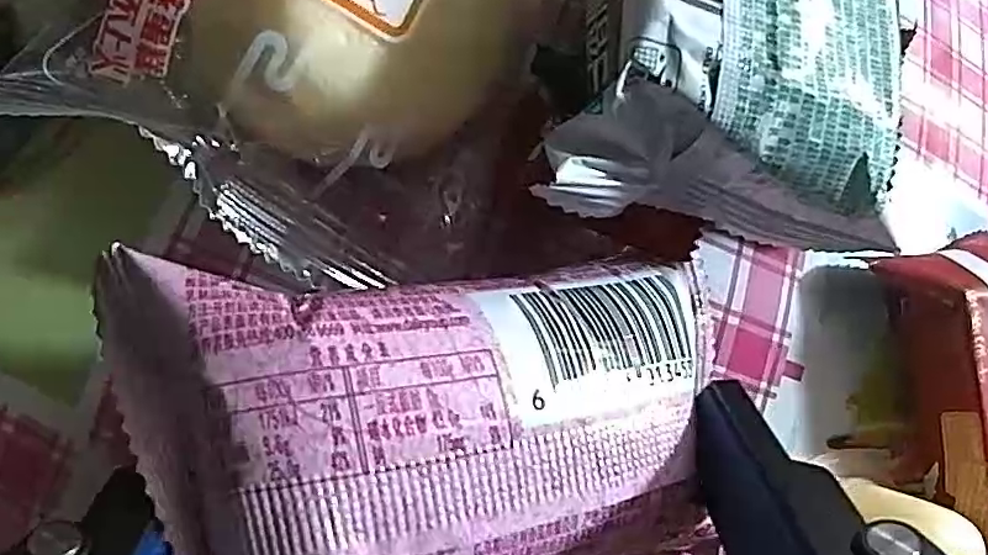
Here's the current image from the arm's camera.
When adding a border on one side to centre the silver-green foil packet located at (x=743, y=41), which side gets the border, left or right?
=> right
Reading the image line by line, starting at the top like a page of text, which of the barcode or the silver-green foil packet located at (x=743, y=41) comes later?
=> the barcode
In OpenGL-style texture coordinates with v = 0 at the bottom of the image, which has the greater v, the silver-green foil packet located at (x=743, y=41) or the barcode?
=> the silver-green foil packet
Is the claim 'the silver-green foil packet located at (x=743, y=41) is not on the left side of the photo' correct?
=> yes
